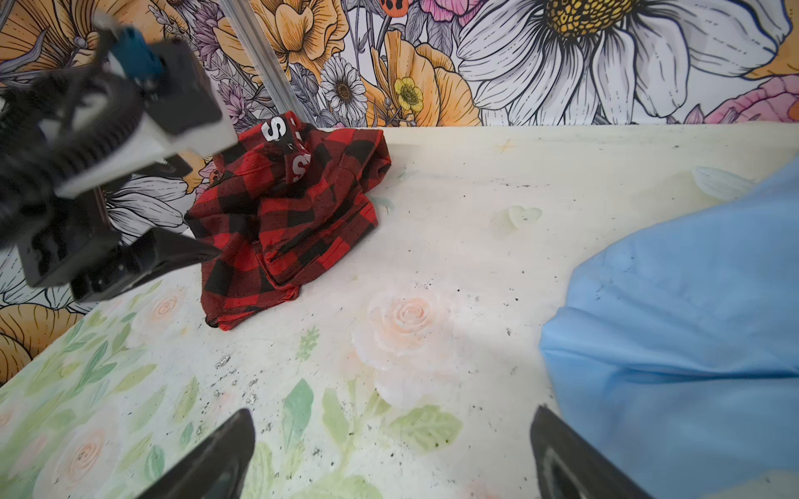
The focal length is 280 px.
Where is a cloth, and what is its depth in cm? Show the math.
Position in the image: (284, 212)
Opposite edges: (202, 273), (366, 129)
Size in the image = sqrt((366 - 202)**2 + (273 - 129)**2) = 218 px
True size ~ 27.6 cm
Depth = focal length * true size / size in the image = 280 * 27.6 / 218 = 35.4 cm
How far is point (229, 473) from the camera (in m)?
0.08
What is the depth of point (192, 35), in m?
0.55
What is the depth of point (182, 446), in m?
0.26
